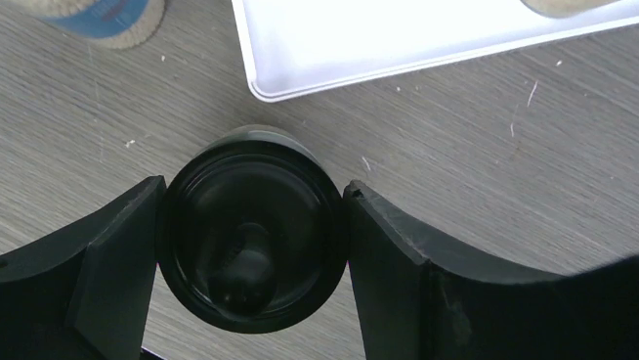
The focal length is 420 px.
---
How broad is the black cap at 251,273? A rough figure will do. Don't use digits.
Six centimetres
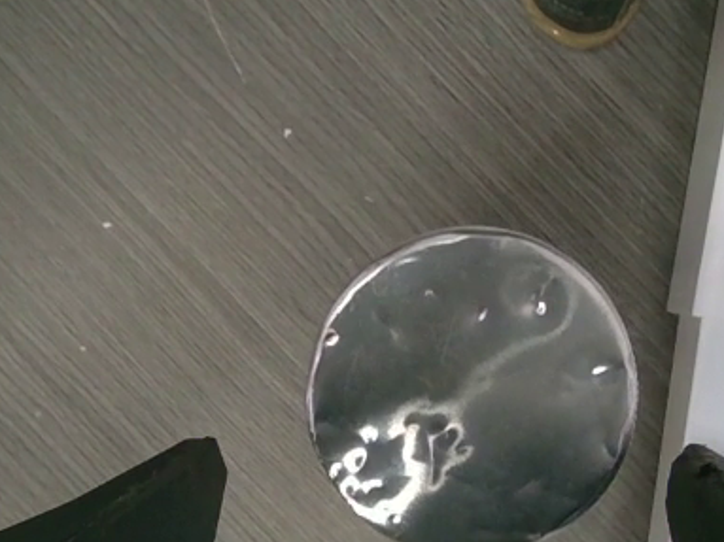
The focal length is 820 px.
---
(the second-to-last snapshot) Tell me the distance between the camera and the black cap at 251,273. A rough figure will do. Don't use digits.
Nine centimetres
